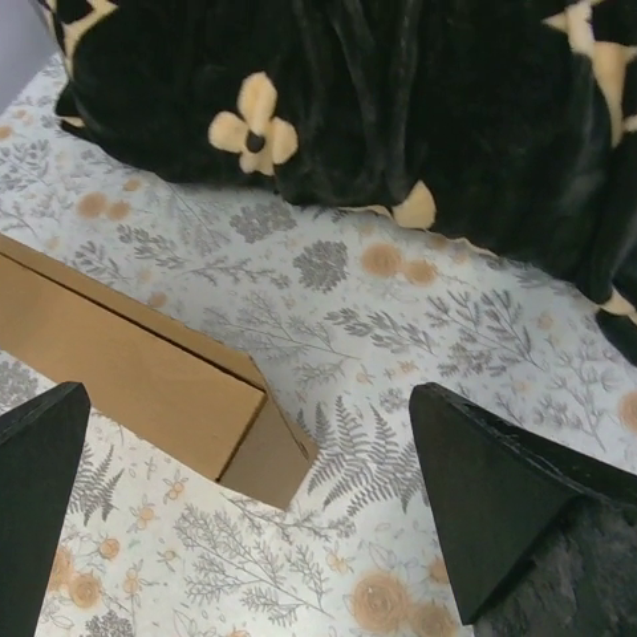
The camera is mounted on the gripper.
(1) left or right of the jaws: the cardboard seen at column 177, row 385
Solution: left
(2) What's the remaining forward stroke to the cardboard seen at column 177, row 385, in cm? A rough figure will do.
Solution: 12
